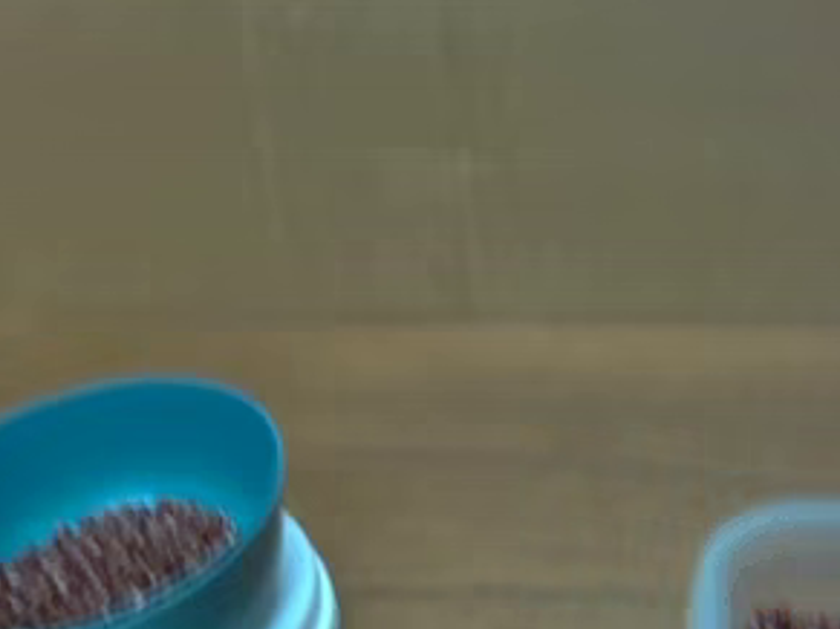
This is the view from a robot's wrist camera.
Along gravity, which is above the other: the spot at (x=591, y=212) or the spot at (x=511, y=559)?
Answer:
the spot at (x=591, y=212)
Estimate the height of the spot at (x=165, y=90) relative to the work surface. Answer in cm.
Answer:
18 centimeters
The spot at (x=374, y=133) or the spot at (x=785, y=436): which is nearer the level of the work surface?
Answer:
the spot at (x=785, y=436)
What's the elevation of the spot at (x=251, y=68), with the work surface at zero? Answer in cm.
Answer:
19 centimeters
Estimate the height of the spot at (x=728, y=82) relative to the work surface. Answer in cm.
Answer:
15 centimeters
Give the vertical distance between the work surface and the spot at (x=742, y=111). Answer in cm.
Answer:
14 centimeters
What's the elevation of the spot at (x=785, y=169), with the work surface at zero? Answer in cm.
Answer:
10 centimeters
